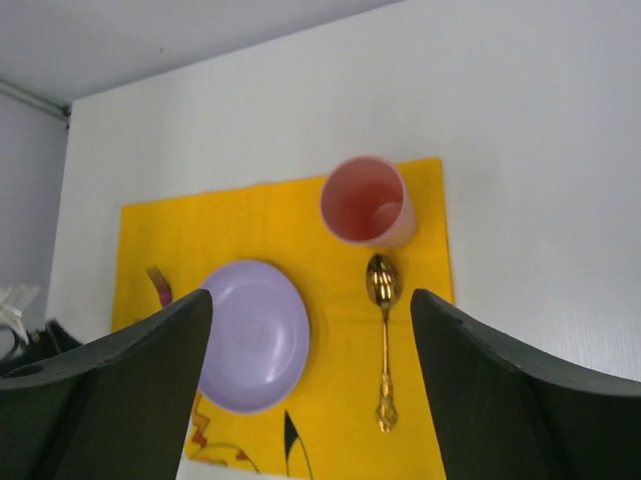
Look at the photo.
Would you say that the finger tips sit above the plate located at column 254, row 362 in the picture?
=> yes
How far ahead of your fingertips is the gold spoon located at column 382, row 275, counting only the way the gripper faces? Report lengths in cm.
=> about 18.6 centimetres
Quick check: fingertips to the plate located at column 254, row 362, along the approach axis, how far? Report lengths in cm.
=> about 13.7 centimetres
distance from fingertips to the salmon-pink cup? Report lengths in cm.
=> about 32.1 centimetres
